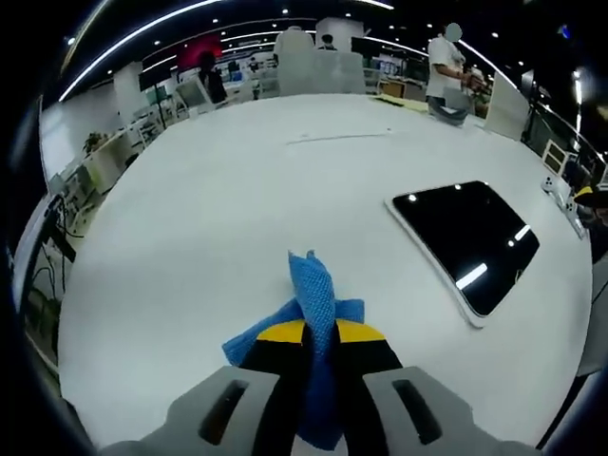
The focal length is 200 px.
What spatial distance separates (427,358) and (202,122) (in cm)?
81.9

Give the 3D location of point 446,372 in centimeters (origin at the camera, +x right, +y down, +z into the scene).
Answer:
(9.2, 9.8, 9.2)

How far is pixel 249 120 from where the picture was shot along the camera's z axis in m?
0.478

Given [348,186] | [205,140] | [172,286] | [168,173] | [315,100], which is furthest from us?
[315,100]

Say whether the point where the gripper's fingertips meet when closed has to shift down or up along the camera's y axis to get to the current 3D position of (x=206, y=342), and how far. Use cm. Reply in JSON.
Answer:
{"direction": "down", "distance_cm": 3.0}

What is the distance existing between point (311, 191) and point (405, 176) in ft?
0.452

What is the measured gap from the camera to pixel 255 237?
182mm

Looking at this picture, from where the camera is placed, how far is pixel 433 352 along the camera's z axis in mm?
104

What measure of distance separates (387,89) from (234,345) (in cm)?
509.5

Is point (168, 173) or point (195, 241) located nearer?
point (195, 241)

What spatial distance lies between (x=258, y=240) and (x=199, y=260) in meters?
0.061

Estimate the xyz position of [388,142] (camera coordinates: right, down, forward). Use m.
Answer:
(0.142, -0.176, 0.343)

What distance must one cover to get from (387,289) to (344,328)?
0.217 ft

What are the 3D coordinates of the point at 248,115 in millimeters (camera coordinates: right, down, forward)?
(-207, -366, 526)

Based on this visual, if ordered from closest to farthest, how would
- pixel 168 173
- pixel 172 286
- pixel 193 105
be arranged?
pixel 172 286 → pixel 168 173 → pixel 193 105

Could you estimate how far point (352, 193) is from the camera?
0.226 meters

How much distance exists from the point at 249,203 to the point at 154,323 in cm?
16.2

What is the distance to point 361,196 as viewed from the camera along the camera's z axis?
0.221 m

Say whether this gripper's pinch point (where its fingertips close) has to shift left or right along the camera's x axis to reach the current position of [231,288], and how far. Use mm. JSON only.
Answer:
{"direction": "left", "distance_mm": 64}

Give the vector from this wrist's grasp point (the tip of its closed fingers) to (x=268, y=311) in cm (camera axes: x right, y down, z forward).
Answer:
(-3.1, 0.6, 1.0)

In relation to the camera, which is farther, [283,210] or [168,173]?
[168,173]

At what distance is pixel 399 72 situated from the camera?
3.936m

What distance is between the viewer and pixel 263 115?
506 millimetres

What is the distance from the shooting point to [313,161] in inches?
11.07

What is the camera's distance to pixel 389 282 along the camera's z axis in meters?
0.147

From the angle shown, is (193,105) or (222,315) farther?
(193,105)

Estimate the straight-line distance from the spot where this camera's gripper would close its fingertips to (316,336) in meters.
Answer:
0.032
